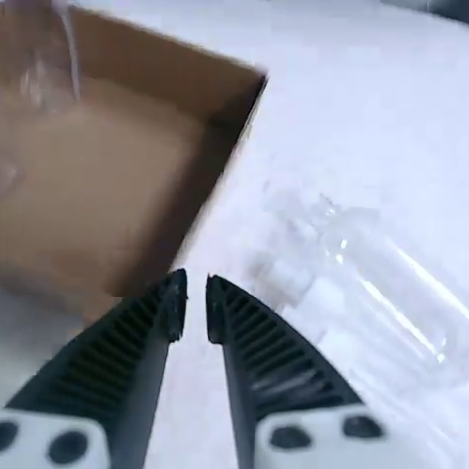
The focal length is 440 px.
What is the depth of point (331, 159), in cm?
29.5
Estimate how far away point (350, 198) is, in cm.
28.1
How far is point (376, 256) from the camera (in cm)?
26.2
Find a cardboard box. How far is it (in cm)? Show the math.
Location: (122, 170)
Edges: (0, 280), (120, 21)
Size in the image = sqrt((120 - 0)^2 + (280 - 21)^2) = 285 px
Actual size: about 15.7 cm
Distance = focal length * actual size / size in the image = 440 * 15.7 / 285 = 24.2 cm
